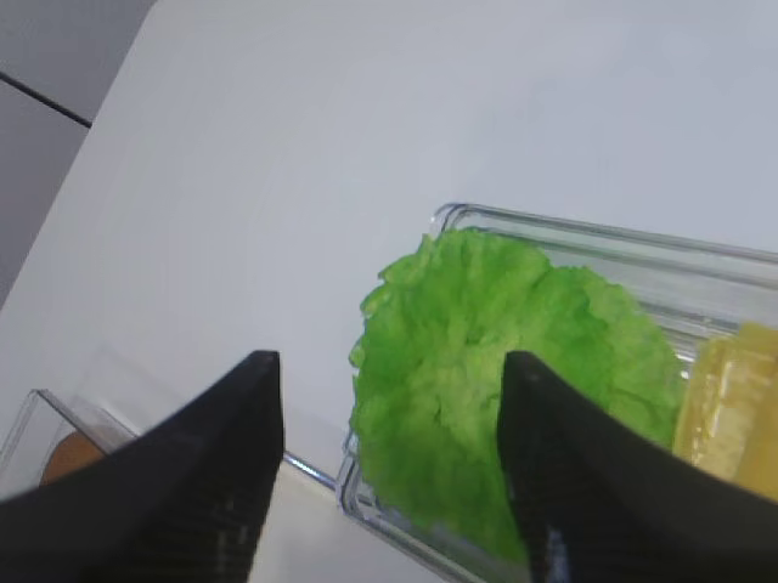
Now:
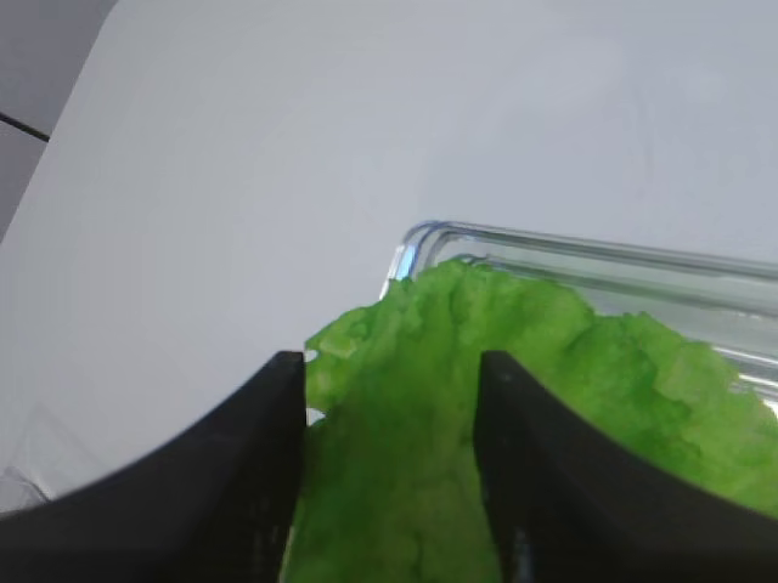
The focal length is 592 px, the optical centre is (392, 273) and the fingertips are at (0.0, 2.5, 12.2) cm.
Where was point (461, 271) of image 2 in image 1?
[468, 233]
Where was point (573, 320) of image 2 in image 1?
[536, 267]
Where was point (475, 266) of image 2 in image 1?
[479, 232]
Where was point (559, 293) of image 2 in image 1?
[527, 249]
